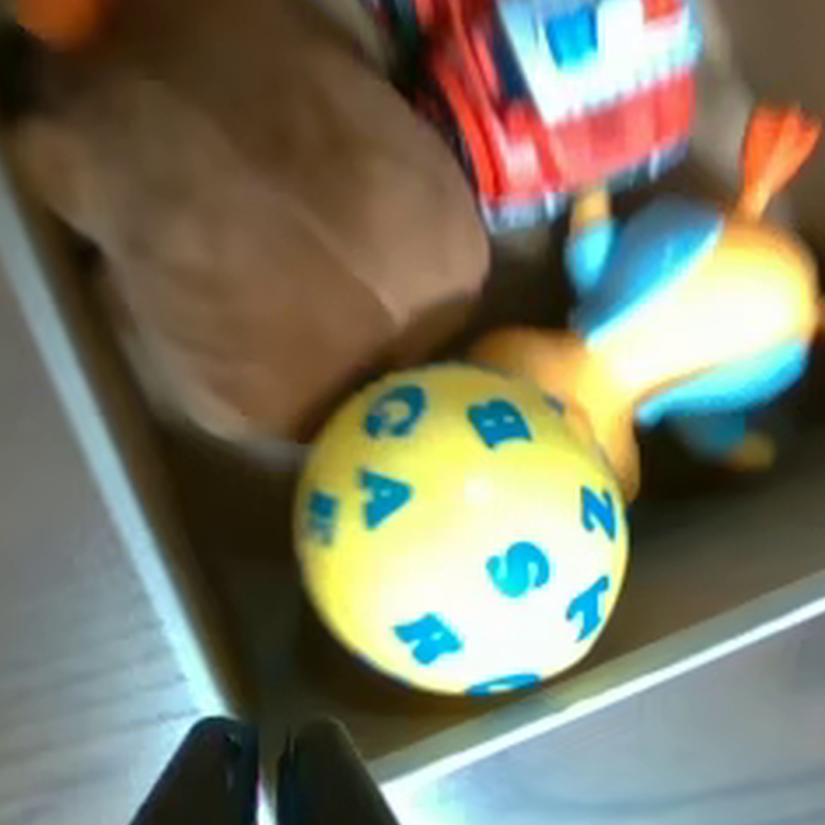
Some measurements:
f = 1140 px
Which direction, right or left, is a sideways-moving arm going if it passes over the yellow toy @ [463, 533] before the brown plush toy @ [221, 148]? Left.
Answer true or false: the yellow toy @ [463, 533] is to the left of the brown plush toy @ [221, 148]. False.
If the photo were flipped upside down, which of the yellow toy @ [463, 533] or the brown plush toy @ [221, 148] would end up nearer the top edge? The yellow toy.
